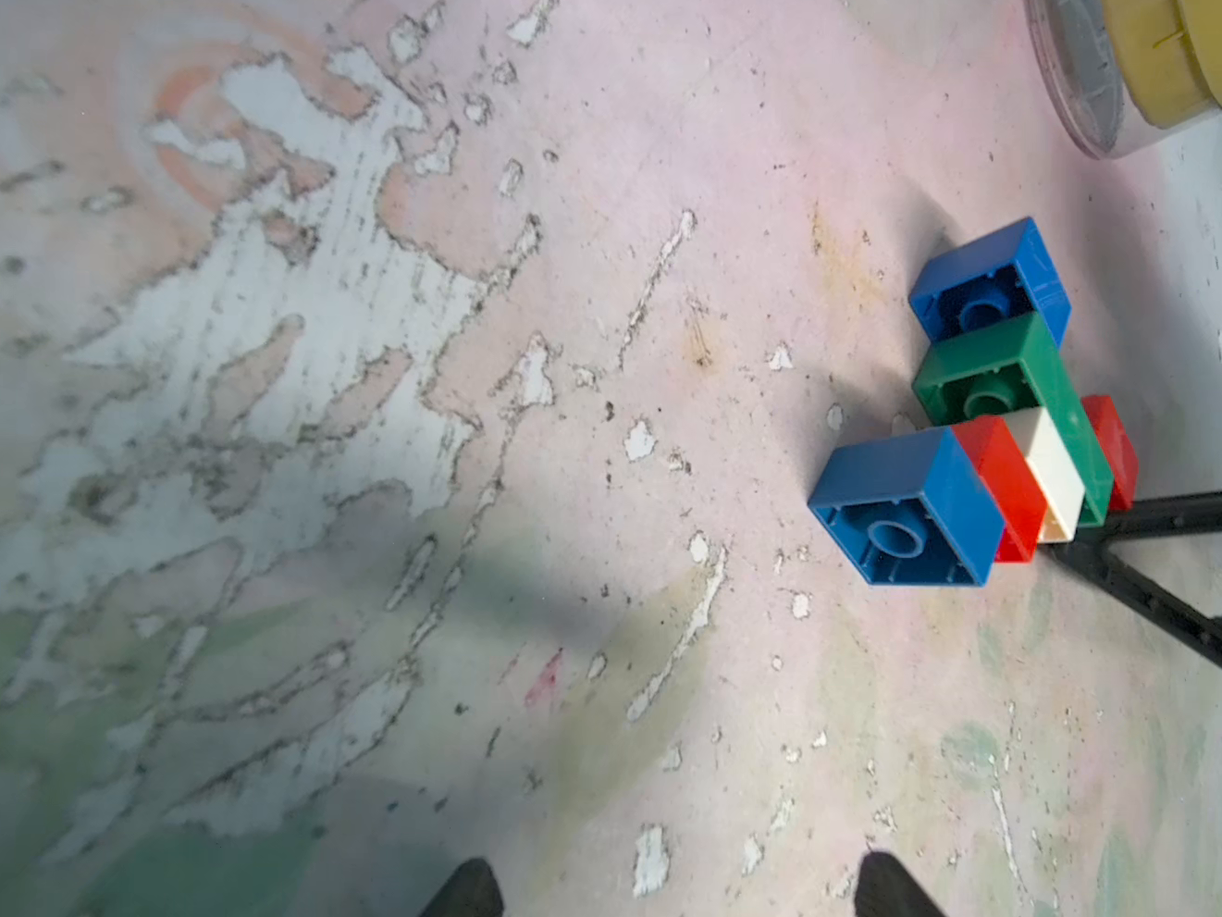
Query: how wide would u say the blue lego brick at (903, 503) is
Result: 38 mm
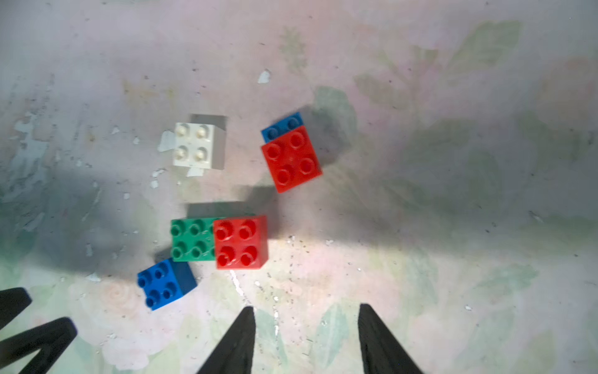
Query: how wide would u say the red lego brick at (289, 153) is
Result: 31 mm
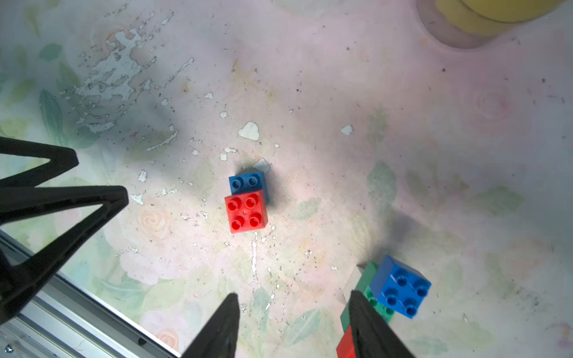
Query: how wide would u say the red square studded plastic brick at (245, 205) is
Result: 34 mm
